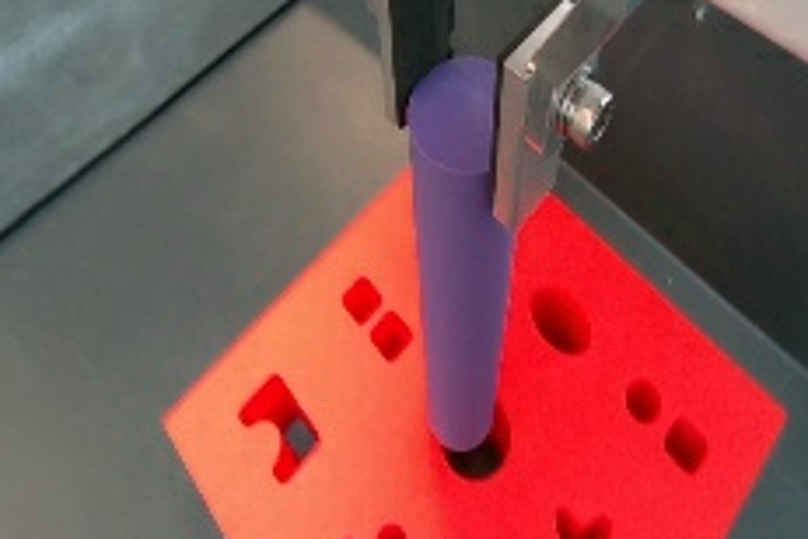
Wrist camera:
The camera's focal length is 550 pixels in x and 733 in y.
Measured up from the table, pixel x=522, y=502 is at 4.9 cm.
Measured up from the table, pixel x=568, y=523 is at 4.1 cm.
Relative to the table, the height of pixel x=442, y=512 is 4.9 cm.
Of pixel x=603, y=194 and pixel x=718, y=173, pixel x=603, y=194 is lower.
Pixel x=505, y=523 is 4.9 cm above the table.
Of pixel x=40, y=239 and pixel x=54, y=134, pixel x=40, y=239 is lower.
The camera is 31.7 cm above the table.
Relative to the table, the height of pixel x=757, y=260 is 3.7 cm.
